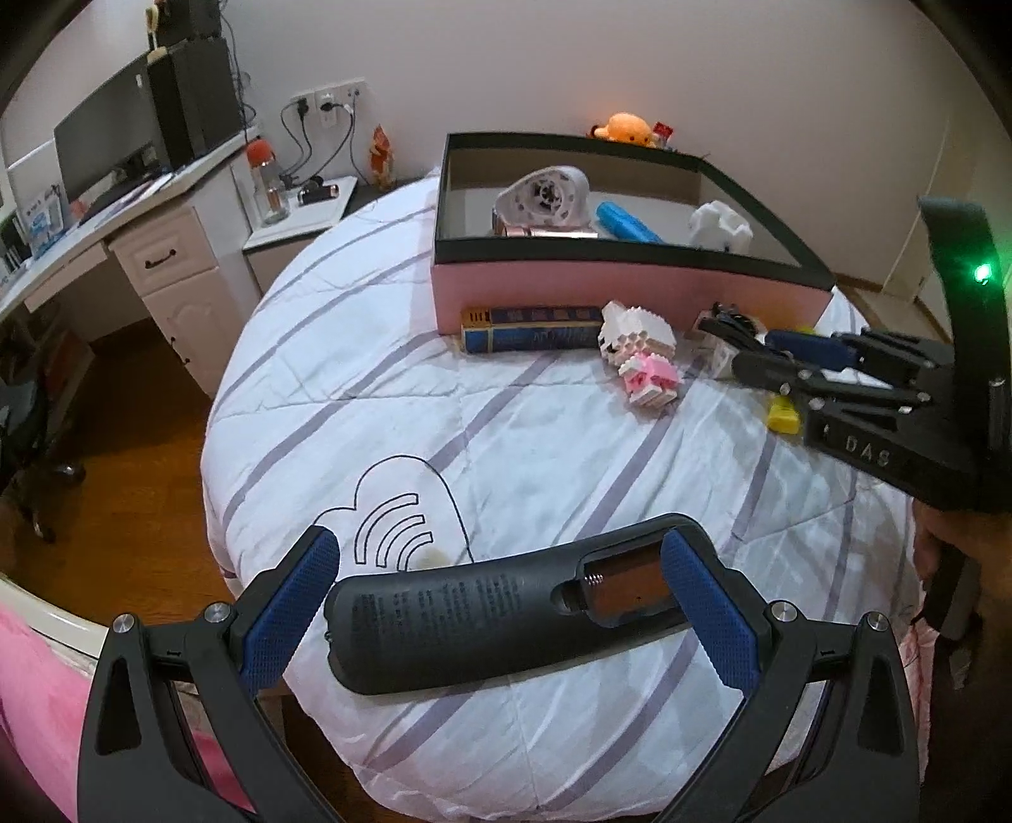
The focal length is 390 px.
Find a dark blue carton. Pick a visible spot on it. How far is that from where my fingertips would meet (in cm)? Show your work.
Where the fingertips would meet: pixel (496, 518), depth ≈ 13.1 cm
Dark blue carton: pixel (532, 328), depth ≈ 19.8 cm
Ahead = object depth − fingertip depth = 19.8 − 13.1 = 6.7 cm
Right of the fingertips ≈ 1.9 cm
Down from the fingertips ≈ -8.0 cm
Straight-line distance = √(ahead² + right² + down²) = √(6.7² + 1.9² + (-8.0)²) = 10.6 cm
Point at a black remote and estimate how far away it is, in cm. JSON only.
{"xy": [506, 618], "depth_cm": 11.7}
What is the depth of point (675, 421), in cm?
18.2
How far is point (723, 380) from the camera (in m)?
0.20
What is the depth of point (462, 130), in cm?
102.9
